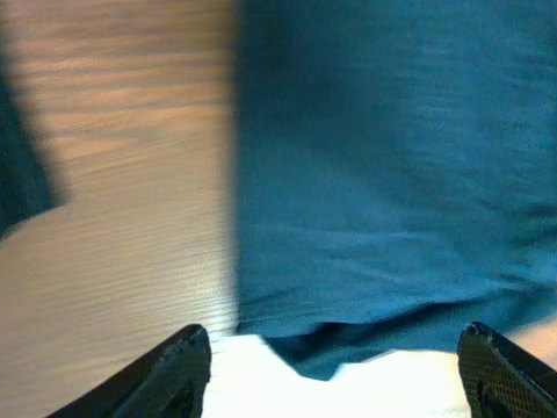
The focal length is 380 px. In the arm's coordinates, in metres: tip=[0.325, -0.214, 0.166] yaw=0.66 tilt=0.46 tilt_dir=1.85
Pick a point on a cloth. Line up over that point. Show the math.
Cloth: at (6, 191)
Going straight down, the gripper lands at: (289, 251)
Offset right in the picture ≈ -0.171 m
Offset up in the picture ≈ 0.039 m
Picture right, in the arm's axes = (cos(yaw), sin(yaw)) = (cos(0.66), sin(0.66)) = (0.790, 0.613)
Picture up, in the arm's axes = (-sin(yaw), cos(yaw)) = (-0.613, 0.790)
Move = offset right * picture right + offset up * picture up = -0.171 * (0.790, 0.613) + 0.039 * (-0.613, 0.790) = (-0.159, -0.074) m
New position = tip + move = (0.325, -0.214) + (-0.159, -0.074) = (0.166, -0.288) m
Distance to move = sqrt((-0.159)^2 + (-0.074)^2) = 0.175 m
Lined up before the move (within 0.02 m)? 0.175 >= 0.02, so no
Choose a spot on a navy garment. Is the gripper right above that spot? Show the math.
Navy garment: at (406, 242)
Going straight down, the gripper lands at: (289, 251)
Offset right in the picture ≈ 0.086 m
Offset up in the picture ≈ 0.005 m
Picture right, in the arm's axes = (cos(yaw), sin(yaw)) = (cos(0.66), sin(0.66)) = (0.790, 0.613)
Picture up, in the arm's axes = (-sin(yaw), cos(yaw)) = (-0.613, 0.790)
Move = offset right * picture right + offset up * picture up = 0.086 * (0.790, 0.613) + 0.005 * (-0.613, 0.790) = (0.065, 0.057) m
New position = tip + move = (0.325, -0.214) + (0.065, 0.057) = (0.390, -0.157) m
Distance to move = sqrt(0.065^2 + 0.057^2) = 0.086 m
Lined up (within 0.02 m)? 0.086 >= 0.02, so no
